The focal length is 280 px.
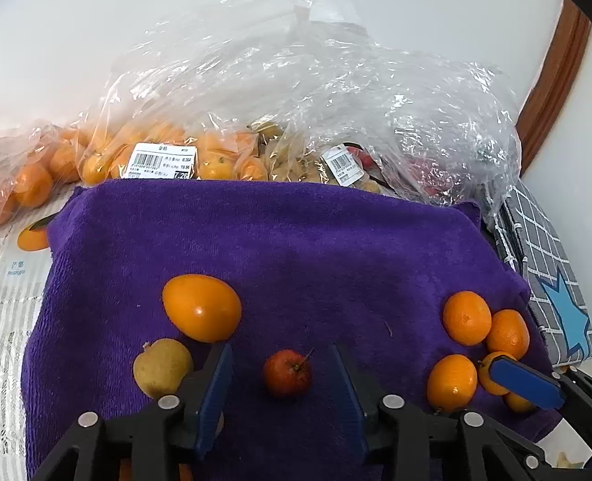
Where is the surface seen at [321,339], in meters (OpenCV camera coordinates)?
(0.015, 0.055, 0.150)

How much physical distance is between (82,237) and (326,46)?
278mm

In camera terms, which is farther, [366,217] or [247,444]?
[366,217]

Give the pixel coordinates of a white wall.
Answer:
(58, 31)

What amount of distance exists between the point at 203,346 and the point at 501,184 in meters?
0.336

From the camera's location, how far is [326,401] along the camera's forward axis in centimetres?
12.4

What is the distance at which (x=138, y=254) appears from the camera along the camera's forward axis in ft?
0.484

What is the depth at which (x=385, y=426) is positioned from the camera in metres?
0.066

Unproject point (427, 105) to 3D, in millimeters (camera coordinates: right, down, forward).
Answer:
(140, -148, 251)

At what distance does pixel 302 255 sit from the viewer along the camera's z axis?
0.627 ft

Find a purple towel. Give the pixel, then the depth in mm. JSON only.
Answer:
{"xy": [285, 244], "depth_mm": 194}

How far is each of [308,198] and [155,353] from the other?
0.462 ft

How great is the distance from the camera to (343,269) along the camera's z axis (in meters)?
0.193

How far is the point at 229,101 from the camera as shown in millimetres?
233

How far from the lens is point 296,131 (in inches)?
9.52

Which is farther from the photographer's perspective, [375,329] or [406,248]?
[406,248]

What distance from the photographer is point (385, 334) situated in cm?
16.3

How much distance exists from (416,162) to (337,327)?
21.1 cm
